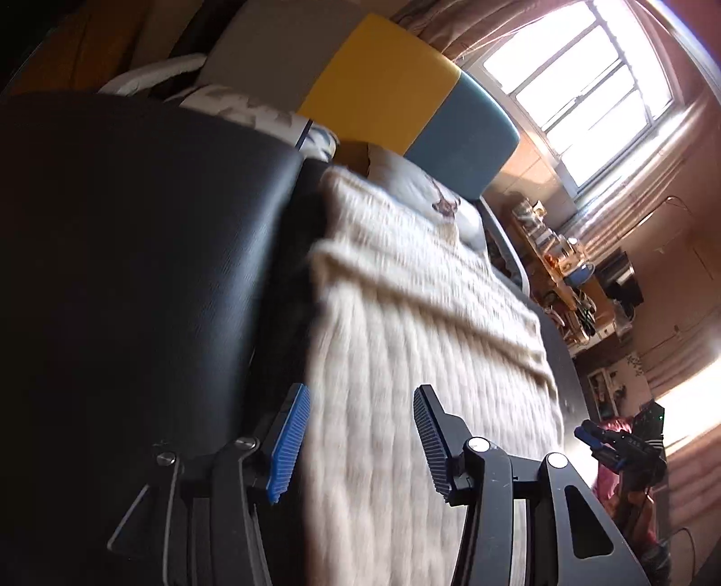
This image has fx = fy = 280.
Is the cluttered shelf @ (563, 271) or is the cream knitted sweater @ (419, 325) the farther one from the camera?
The cluttered shelf lies farther out.
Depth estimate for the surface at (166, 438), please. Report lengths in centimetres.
Maybe 11.1 centimetres.
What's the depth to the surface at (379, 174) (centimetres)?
Estimated at 71.3 centimetres.
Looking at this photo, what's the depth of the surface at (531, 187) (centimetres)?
The depth is 119.6 centimetres.
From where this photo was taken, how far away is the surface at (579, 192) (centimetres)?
Somewhere near 123.3 centimetres.
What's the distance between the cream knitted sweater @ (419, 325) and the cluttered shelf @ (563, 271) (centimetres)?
~165.2 centimetres
